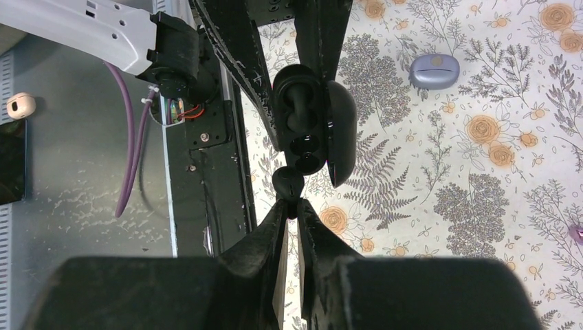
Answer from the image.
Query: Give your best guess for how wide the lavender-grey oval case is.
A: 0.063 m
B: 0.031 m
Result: A
